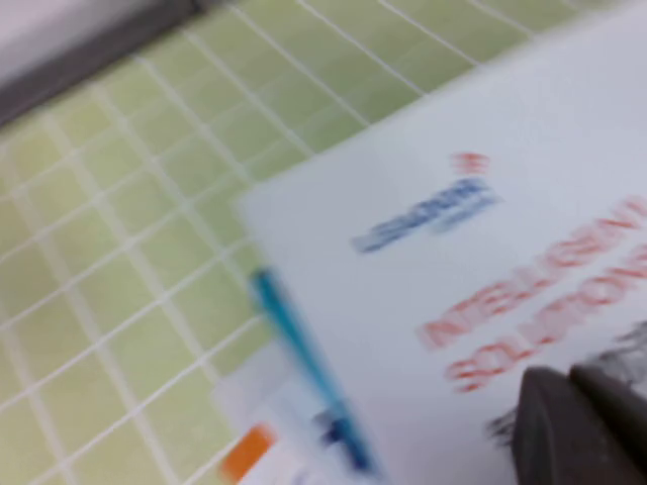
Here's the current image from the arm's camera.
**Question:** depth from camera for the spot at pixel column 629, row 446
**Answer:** 8.9 centimetres

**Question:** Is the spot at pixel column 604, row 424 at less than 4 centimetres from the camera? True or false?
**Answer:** false

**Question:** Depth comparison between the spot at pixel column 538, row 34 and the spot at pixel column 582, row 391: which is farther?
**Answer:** the spot at pixel column 538, row 34

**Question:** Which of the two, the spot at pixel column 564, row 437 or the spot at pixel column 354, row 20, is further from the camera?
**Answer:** the spot at pixel column 354, row 20

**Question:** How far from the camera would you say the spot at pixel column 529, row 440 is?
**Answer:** 10.7 centimetres

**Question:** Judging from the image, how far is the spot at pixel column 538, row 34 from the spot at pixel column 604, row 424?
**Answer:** 35.5 centimetres

